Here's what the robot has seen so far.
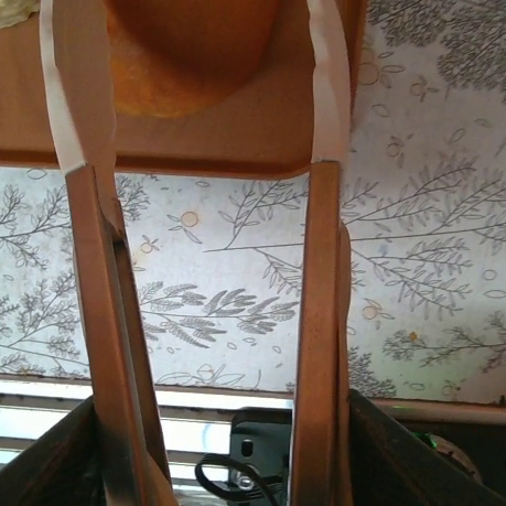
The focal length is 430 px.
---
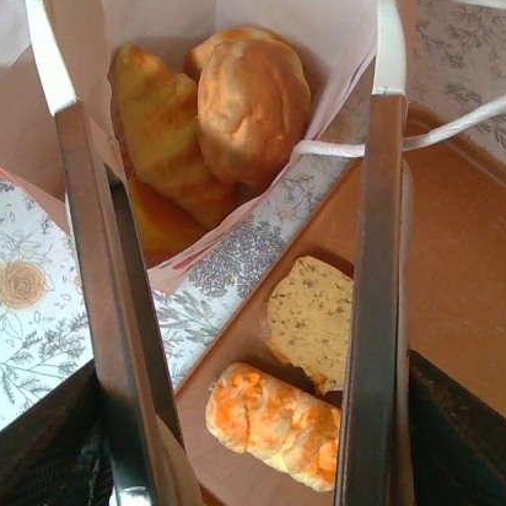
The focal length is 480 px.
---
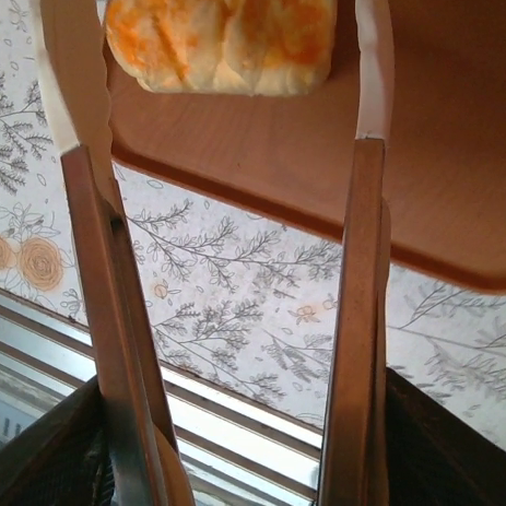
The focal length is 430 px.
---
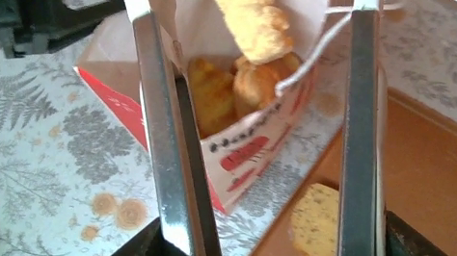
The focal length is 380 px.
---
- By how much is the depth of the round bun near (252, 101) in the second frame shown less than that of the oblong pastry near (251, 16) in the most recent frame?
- 0.074 m.
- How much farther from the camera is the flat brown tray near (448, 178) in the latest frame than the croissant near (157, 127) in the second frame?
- 0.178 m.
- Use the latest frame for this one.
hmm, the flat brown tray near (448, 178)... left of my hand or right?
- Right.
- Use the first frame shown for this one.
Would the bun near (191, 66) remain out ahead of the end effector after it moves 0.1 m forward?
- Yes.
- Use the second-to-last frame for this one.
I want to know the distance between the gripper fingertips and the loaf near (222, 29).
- 0.160 m.
